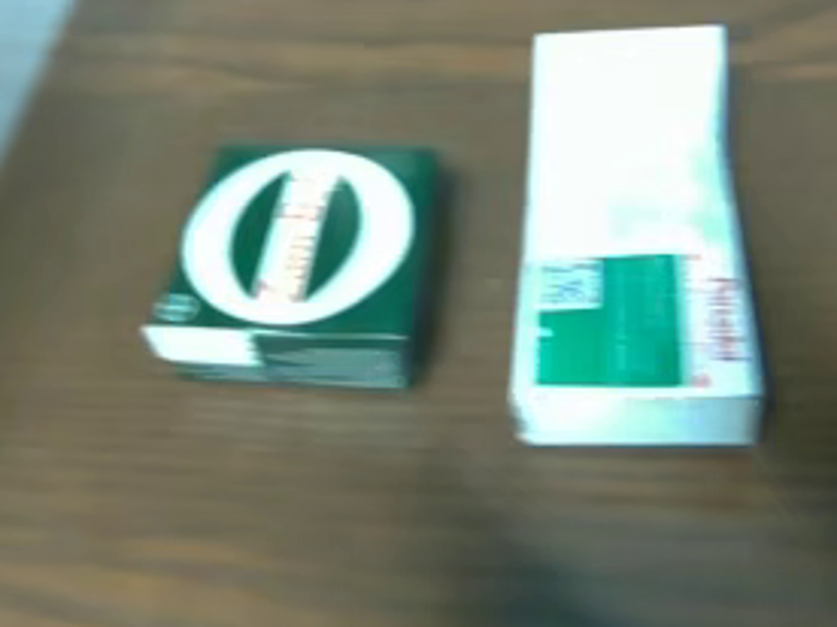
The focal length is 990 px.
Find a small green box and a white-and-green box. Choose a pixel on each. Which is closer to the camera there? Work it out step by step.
Small green box: pixel (295, 295), depth ≈ 23.6 cm
White-and-green box: pixel (638, 374), depth ≈ 21.2 cm
Compare the depths: 21.2 < 23.6
Closer to the camera: white-and-green box
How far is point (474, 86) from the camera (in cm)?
30.7
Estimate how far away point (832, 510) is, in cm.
21.5
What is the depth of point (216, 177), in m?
0.262
